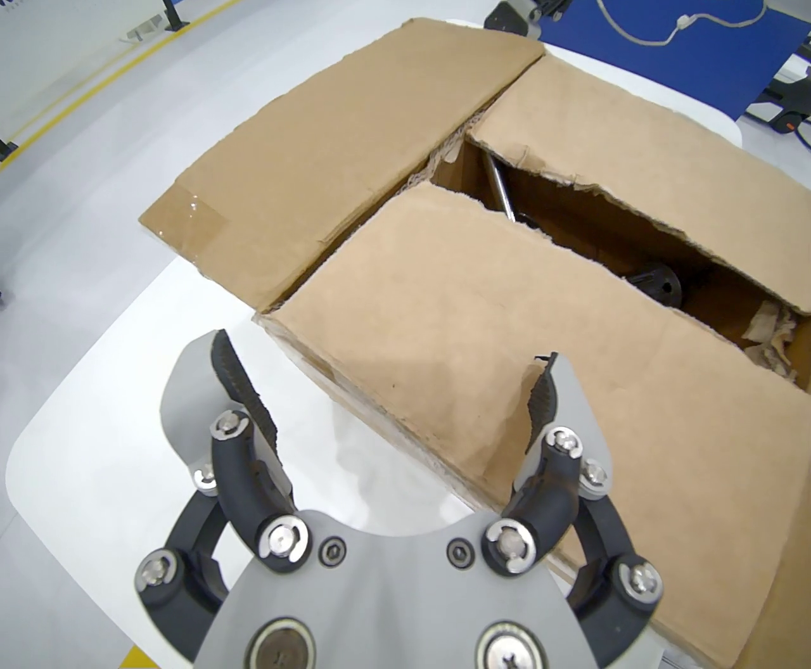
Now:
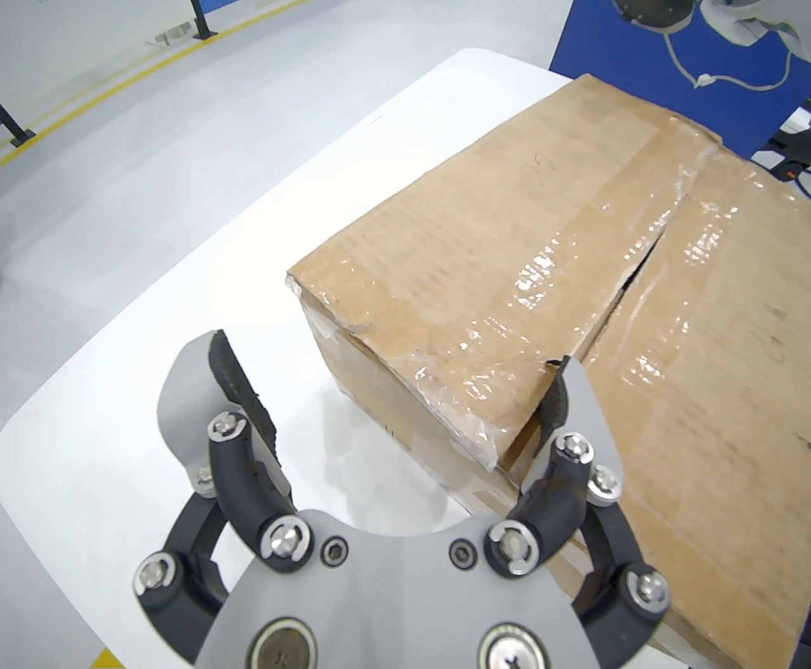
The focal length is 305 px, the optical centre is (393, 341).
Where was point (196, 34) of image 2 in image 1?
[168, 26]
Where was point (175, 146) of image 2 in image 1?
[158, 145]
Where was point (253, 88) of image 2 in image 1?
[230, 76]
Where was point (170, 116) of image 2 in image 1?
[149, 114]
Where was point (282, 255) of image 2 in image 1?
hidden
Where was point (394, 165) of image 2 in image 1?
hidden
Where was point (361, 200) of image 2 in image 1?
hidden
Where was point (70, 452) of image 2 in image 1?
[83, 457]
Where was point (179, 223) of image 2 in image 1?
hidden
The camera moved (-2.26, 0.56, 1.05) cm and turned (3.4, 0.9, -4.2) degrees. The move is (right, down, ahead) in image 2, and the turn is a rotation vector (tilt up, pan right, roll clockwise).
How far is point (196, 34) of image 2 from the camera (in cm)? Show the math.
Same point in image 1: (168, 26)
Lens distortion: too large to triangulate
Depth by eye ≈ 201.4 cm
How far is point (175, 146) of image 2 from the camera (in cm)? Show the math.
Same point in image 1: (158, 145)
Lens distortion: too large to triangulate
Depth by eye ≈ 147.5 cm
